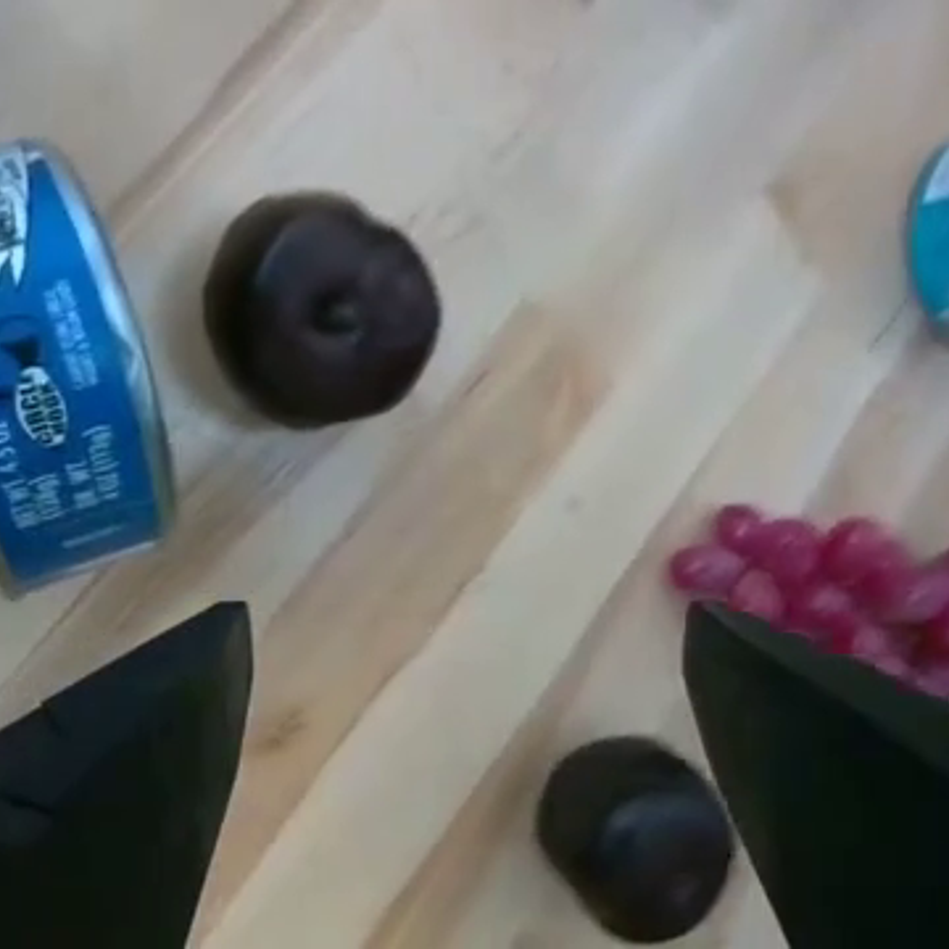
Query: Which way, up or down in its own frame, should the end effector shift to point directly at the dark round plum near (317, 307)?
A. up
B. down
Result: A
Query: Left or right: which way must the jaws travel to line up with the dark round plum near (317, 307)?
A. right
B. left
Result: B
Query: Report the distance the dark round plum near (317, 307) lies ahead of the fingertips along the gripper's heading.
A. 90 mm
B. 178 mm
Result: A
